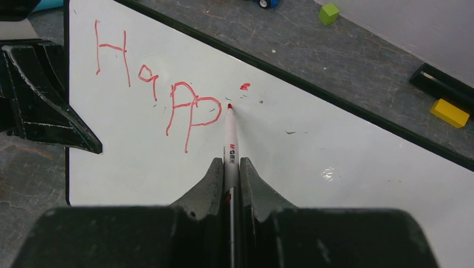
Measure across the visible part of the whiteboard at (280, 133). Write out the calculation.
True span ≈ 32.6 cm
Edge pixels: (70, 99), (451, 162)
Span in pixels = √((451 − 70)² + (162 − 99)²) = 386 px
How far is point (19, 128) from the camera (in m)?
0.251
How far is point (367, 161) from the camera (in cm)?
16.7
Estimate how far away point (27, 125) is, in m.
0.250
